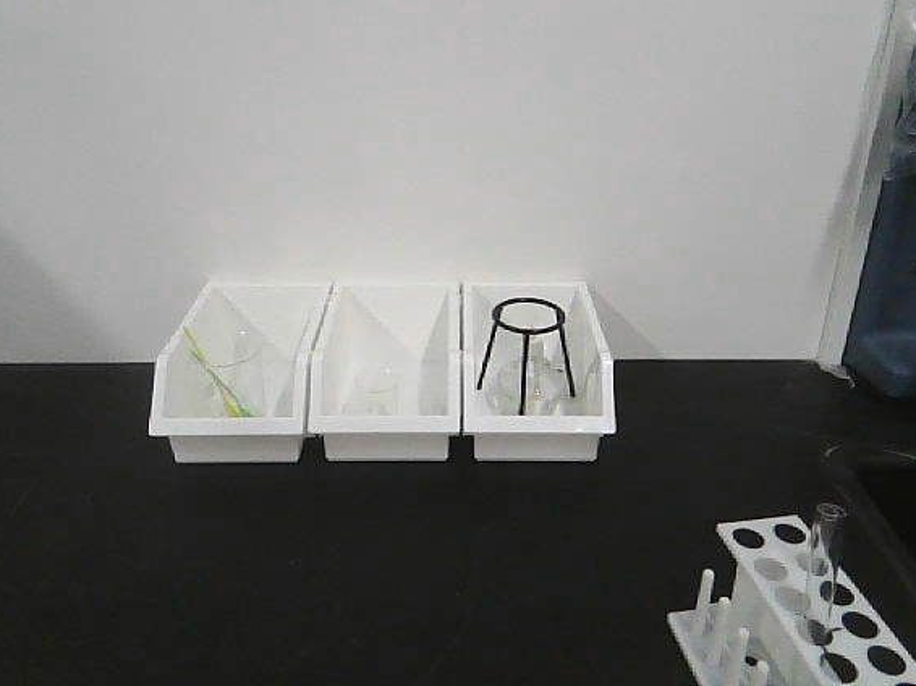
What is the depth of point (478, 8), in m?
0.86
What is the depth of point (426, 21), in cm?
86.2
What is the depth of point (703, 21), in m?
0.87
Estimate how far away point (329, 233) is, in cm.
96.3
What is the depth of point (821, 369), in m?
1.02
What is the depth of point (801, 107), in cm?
91.1
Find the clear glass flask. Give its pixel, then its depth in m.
(544, 381), 0.913 m
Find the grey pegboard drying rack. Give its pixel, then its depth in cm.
(911, 330), 98.2 cm
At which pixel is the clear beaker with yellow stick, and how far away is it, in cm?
(235, 372), 99.4 cm
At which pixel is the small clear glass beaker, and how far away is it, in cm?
(377, 382), 97.2 cm
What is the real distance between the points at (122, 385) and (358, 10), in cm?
53.8
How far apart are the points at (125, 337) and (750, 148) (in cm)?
80.8
